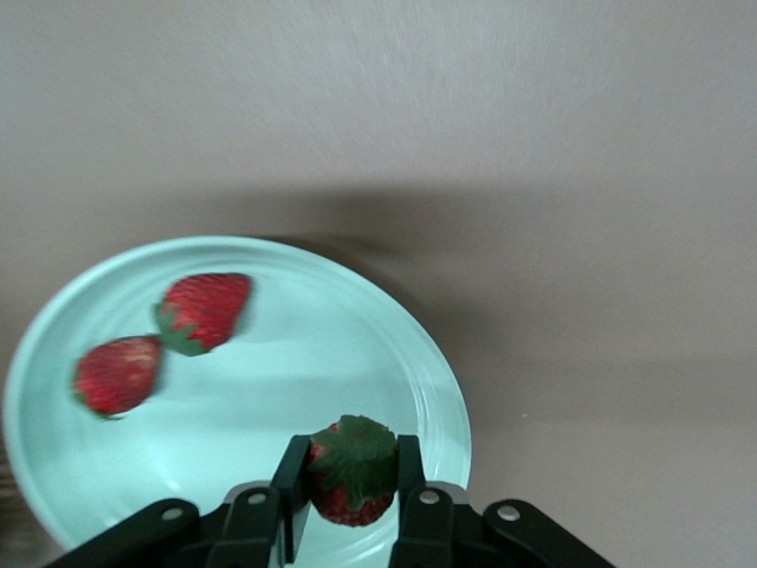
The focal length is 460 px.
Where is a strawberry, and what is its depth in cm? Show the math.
Position in the image: (351, 470)
Edges: (353, 415), (353, 525)
Size in the image = 525 - 415 = 110 px
Real size ~ 3.3 cm
Distance = focal length * real size / size in the image = 460 * 3.3 / 110 = 13.8 cm
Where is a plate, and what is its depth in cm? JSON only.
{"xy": [402, 354], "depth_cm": 20.1}
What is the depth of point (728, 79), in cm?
17.5
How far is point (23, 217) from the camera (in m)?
0.193
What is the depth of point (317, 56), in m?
0.173
